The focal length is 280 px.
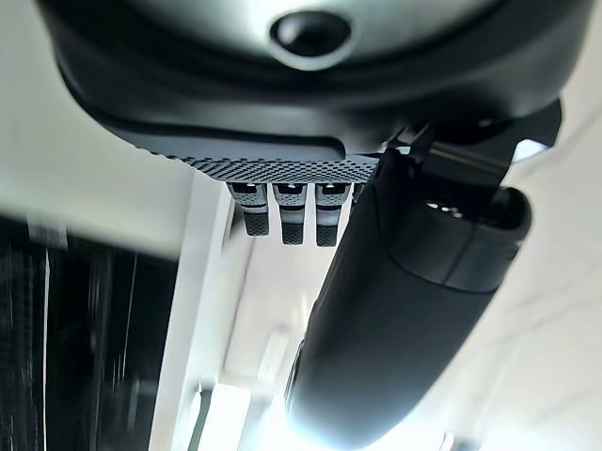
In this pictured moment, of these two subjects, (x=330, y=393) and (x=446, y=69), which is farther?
(x=330, y=393)

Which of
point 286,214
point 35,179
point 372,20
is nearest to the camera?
point 372,20

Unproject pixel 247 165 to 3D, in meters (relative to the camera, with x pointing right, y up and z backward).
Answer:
(-0.019, 0.021, -0.084)

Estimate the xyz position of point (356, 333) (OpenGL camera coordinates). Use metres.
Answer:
(0.011, -0.024, -0.073)

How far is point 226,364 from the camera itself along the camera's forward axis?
1.052 m

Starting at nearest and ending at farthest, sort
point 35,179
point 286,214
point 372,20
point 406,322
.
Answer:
point 372,20 < point 406,322 < point 286,214 < point 35,179

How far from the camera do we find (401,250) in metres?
0.060

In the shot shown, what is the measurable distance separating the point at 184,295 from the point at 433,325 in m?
0.420

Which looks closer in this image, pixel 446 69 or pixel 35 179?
pixel 446 69

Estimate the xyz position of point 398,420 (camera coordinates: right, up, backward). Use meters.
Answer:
(0.024, -0.053, -0.082)

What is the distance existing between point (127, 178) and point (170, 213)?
0.074 meters

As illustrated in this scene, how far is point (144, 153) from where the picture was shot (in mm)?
397

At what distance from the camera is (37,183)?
40.1 centimetres

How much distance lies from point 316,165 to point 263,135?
1.13 inches

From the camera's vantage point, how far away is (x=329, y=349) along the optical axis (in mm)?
79

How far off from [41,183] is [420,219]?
53.8 cm

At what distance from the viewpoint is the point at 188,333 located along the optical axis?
438 millimetres

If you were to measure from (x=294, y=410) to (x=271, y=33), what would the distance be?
0.327 ft

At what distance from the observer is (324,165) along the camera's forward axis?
8.9cm

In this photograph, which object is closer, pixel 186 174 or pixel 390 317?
pixel 390 317

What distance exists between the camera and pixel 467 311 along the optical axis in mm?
65

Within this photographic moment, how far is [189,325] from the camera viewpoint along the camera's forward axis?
1.425 feet

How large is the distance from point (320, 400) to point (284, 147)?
2.90 inches
